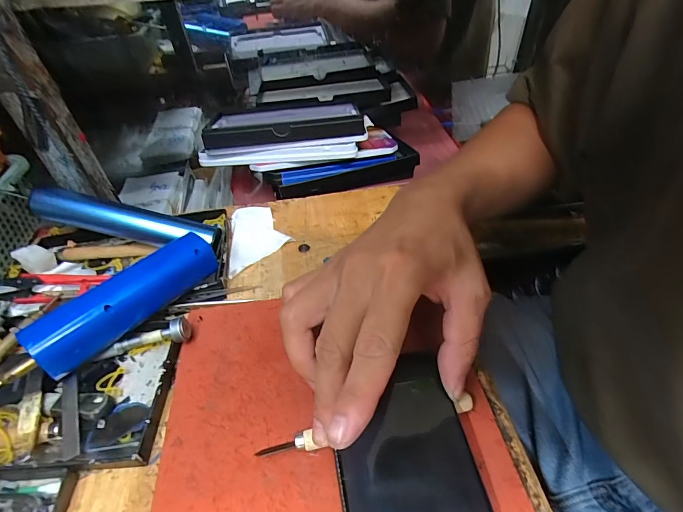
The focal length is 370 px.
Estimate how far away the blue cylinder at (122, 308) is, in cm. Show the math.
Endpoints: (0, 380), (211, 245)
Actual size ≈ 18.3 cm
Apparent size = √((211 - 0)² + (380 - 245)²) = 250 px
Distance from the camera = focal length · actual size / apparent size = 370 · 18.3 / 250 = 27.1 cm
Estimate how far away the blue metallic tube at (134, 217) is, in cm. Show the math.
Endpoints: (28, 198), (214, 243)
Actual size ≈ 16.7 cm
Apparent size = √((214 - 28)² + (243 - 198)²) = 191 px
Distance from the camera = focal length · actual size / apparent size = 370 · 16.7 / 191 = 32.4 cm
